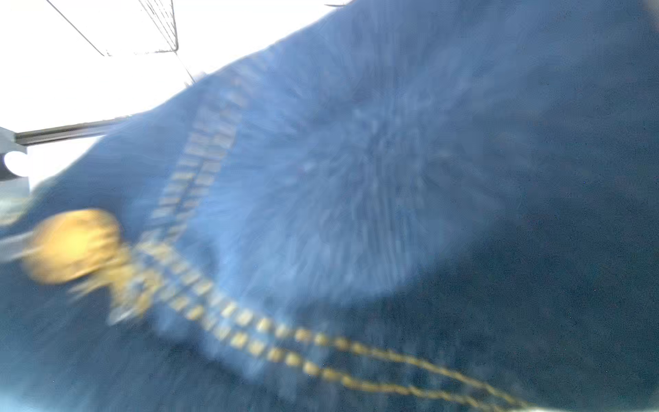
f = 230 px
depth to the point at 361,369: 7.6cm
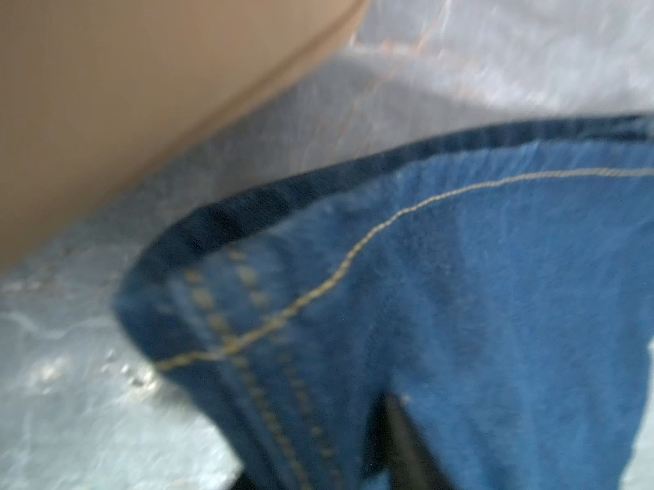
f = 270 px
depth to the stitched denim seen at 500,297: 11.2cm
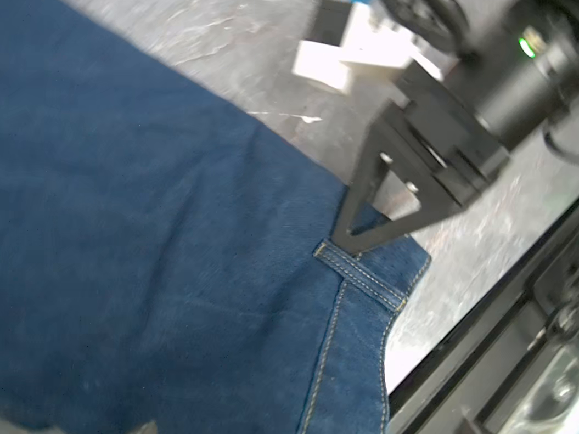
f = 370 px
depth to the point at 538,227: 30.9cm
